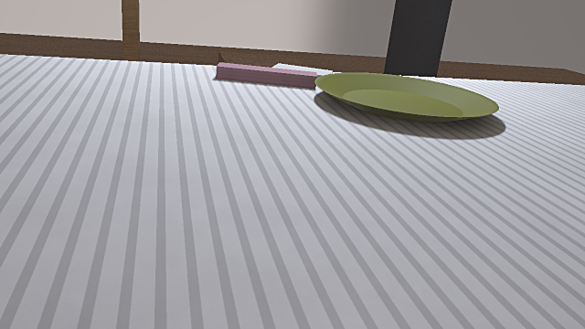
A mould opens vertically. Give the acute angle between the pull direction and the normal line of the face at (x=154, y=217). 0°
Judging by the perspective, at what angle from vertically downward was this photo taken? 69°
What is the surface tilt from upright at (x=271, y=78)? 0°
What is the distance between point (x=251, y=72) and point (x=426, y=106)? 20.3 cm
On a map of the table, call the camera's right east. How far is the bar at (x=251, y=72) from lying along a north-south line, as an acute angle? 89°
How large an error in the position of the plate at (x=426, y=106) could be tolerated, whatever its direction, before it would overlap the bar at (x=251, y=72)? 0.5 cm
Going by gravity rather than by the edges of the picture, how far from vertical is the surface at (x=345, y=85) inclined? 67°
